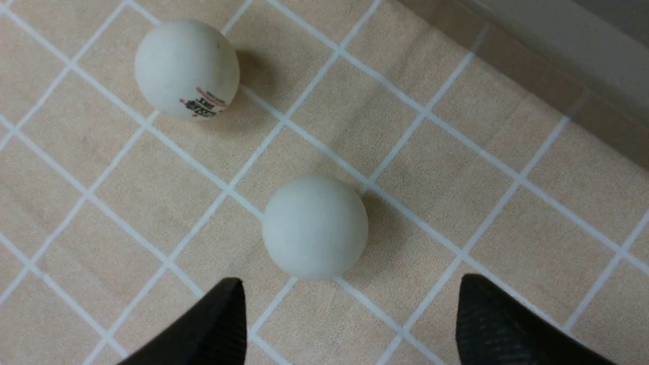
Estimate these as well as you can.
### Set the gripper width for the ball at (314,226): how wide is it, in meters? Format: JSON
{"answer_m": 0.039}

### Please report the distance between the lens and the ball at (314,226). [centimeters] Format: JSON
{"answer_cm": 15.8}

